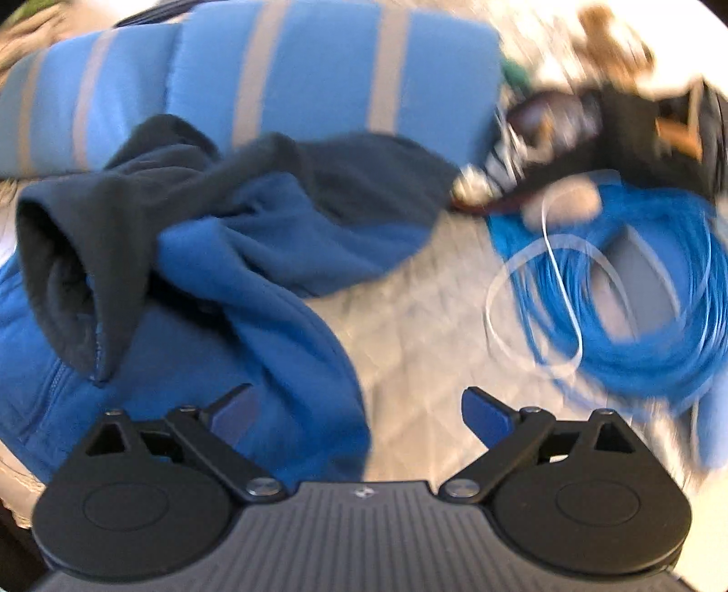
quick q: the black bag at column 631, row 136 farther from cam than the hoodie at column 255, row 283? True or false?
true

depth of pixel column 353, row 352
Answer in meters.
Looks like 0.279 meters.

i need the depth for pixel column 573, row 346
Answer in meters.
0.298 meters or so.

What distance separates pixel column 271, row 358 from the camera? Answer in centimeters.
About 20.4 centimeters.

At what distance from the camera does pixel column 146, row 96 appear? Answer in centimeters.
Depth: 44.3 centimeters.

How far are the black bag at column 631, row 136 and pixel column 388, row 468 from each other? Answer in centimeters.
Roughly 53.0 centimeters.

